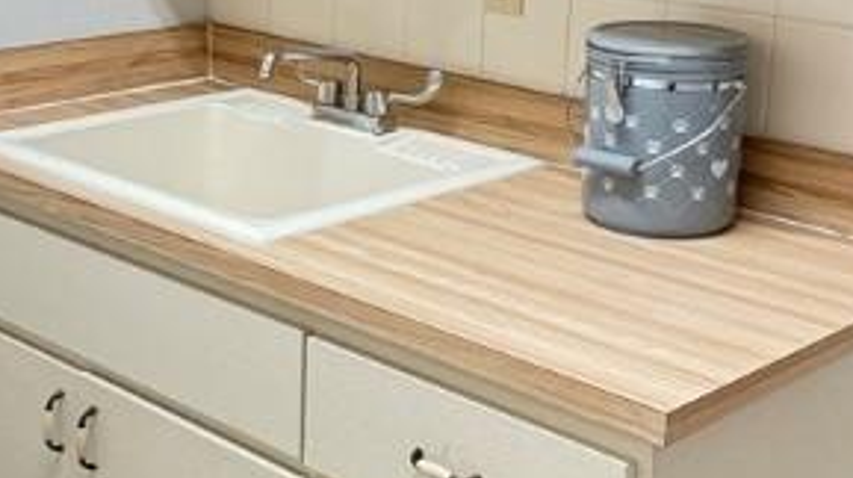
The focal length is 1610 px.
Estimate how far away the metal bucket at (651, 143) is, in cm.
184.4
